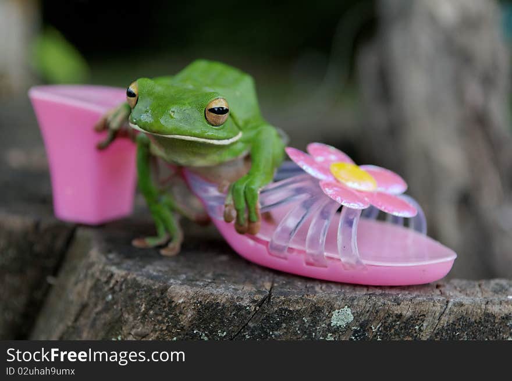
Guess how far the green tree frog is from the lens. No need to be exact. 0.34 meters.
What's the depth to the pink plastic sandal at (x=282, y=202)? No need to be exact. 0.35 meters.
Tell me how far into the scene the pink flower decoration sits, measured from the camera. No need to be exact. 0.35 meters.
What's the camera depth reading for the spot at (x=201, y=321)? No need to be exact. 0.33 meters.
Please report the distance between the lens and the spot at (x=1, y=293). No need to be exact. 0.41 meters.
